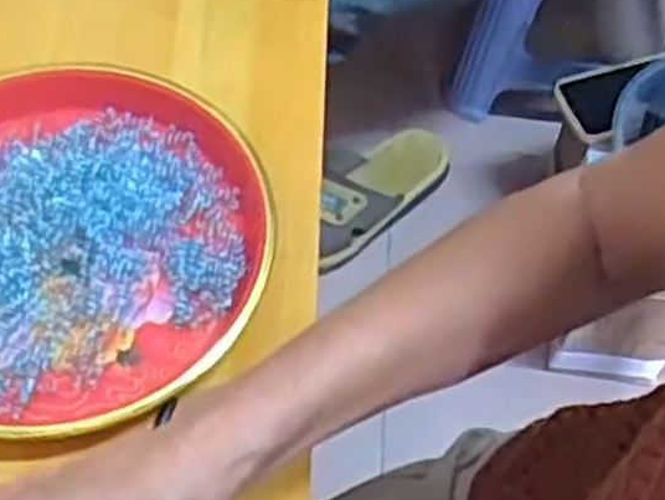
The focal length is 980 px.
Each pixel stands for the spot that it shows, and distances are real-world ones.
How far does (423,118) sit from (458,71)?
7.4 centimetres

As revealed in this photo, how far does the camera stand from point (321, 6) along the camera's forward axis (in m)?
0.646

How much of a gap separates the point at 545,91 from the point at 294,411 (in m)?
0.933

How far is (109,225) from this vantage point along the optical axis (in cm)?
52.1

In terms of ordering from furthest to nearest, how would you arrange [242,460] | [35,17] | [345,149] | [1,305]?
1. [345,149]
2. [35,17]
3. [1,305]
4. [242,460]

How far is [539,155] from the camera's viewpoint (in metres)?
1.210

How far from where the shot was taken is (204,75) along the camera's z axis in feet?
1.956

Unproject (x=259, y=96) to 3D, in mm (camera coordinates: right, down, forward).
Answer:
(-44, -93, 596)

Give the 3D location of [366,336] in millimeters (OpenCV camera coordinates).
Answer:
(13, 34, 382)

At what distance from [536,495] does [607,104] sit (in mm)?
669

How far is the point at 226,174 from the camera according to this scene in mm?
550

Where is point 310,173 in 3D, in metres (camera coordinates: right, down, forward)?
(-0.012, -0.044, 0.562)

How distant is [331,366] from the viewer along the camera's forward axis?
377 mm

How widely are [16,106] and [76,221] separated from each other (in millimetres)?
89

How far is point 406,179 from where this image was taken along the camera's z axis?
3.909ft

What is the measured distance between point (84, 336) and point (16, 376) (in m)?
0.038

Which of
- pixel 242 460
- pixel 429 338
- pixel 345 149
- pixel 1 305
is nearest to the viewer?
pixel 242 460

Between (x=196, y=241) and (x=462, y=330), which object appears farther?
(x=196, y=241)

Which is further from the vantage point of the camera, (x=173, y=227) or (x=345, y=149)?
(x=345, y=149)

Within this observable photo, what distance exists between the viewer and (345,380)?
1.243 feet

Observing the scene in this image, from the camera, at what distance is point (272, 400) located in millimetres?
369

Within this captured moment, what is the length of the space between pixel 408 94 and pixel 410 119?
1.47 inches

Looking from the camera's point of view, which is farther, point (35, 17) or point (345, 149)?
point (345, 149)
